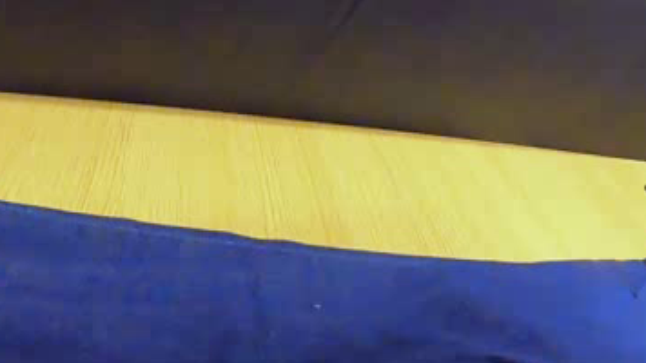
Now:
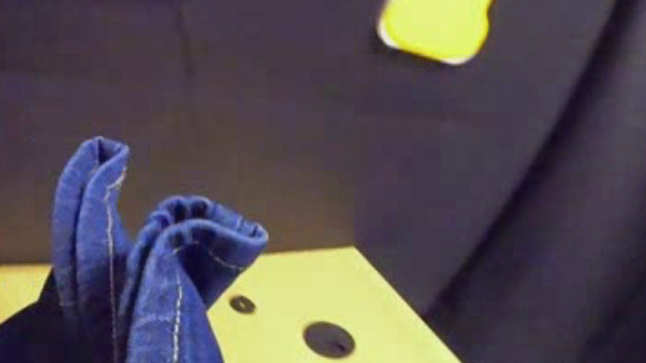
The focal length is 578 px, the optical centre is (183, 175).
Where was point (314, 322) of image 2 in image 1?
out of view
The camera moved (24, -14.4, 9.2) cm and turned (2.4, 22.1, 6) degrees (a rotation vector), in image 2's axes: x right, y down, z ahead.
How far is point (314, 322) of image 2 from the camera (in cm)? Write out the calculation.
Match in image 1: out of view, so can't triangulate
Depth ~ 56.4 cm
